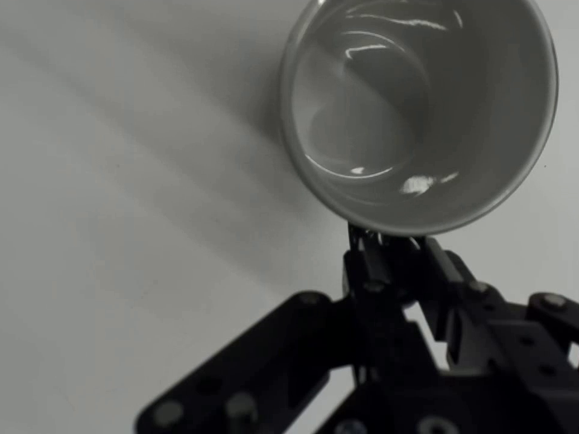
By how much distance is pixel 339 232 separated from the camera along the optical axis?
0.944 feet

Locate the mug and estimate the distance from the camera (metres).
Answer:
[462,120], 0.185 metres

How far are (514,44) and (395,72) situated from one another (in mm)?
63

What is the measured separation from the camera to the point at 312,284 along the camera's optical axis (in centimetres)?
29.8

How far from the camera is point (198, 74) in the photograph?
0.856 ft

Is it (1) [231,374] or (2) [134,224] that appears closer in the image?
(1) [231,374]

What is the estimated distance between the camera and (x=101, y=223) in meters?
0.287

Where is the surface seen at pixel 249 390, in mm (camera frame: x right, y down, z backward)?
(-8, 35, -90)

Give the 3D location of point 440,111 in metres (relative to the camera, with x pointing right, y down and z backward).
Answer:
(0.070, -0.049, -0.200)

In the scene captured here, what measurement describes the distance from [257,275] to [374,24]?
6.70 inches

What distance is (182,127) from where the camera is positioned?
0.270 m

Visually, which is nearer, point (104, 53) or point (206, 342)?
point (104, 53)

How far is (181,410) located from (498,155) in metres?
0.139

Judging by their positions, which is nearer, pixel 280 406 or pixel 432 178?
pixel 280 406

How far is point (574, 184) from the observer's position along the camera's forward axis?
27.7cm

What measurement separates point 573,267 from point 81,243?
328 millimetres

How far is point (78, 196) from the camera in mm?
282

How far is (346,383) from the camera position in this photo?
12.58 inches
